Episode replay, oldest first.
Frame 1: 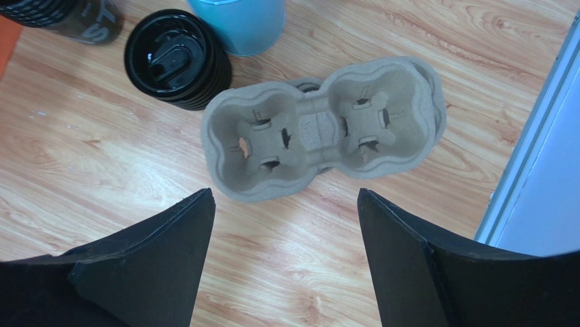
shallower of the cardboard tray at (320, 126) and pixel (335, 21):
cardboard tray at (320, 126)
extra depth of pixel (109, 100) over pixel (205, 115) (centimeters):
11
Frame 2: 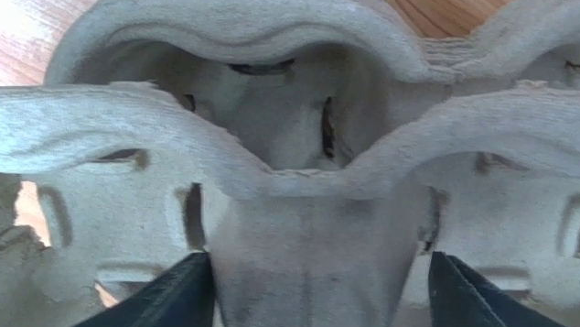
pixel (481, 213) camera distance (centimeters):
16
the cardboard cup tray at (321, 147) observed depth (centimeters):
19
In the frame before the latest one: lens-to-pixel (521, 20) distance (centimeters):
37
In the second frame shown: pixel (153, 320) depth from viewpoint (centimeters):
10
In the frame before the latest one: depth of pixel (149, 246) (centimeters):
8
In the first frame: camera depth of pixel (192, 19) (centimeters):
28
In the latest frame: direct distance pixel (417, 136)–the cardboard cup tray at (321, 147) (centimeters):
9
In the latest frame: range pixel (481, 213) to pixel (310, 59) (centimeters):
7
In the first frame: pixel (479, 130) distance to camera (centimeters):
38
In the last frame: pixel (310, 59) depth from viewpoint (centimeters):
18
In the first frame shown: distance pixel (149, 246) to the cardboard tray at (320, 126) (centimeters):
20
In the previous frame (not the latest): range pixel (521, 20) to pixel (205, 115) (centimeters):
41
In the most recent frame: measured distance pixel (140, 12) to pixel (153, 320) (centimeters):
8
